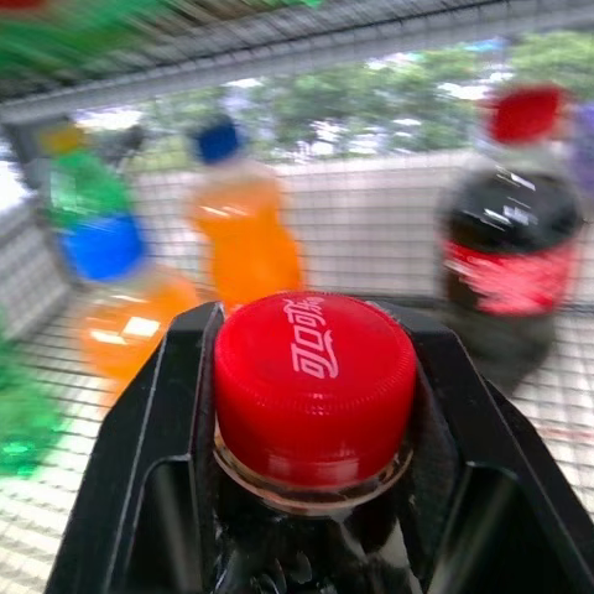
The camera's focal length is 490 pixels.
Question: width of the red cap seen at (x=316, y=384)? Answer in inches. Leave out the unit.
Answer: 1.1

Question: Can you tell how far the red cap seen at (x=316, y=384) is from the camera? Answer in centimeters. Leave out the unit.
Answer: 6.6

